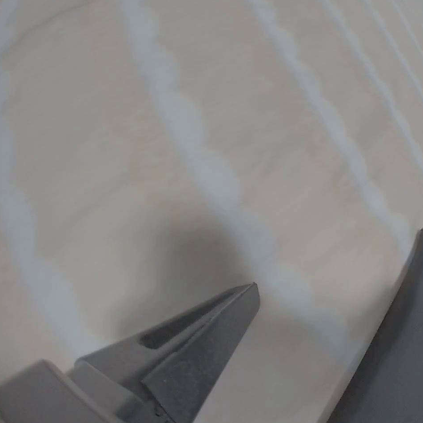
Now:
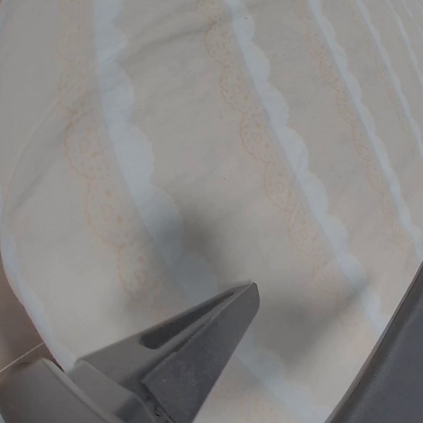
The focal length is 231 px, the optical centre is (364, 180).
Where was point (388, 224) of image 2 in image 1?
[347, 215]
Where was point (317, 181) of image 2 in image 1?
[218, 160]
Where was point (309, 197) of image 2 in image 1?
[203, 185]
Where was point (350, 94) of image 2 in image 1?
[280, 49]
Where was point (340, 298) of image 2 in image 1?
[268, 328]
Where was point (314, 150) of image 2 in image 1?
[216, 119]
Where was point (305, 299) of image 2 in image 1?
hidden
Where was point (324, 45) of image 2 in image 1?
out of view
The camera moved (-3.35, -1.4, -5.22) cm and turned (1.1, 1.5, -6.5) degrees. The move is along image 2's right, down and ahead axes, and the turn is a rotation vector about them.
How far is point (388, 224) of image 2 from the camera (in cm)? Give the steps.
In image 1: (347, 215)
Lens distortion: small
Corrected for the turn = (347, 215) rotated by (-1.1, -1.5, 6.5) degrees = (337, 217)
Disparity in x = 337 - 388 = -51 px
Pixels from centre = 337 - 364 = -27 px
Depth = (focal length * move right - pixels from centre * move ahead) / disparity = (231 * (-3.35) - (-27) * (-5.22)) / (-51) = (-773.85 - 140.94) / (-51) = -914.79 / (-51) = 17.9 cm
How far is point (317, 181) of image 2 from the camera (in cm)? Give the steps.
In image 1: (218, 160)
Lens distortion: too large to triangulate
Depth ~ 13.8 cm
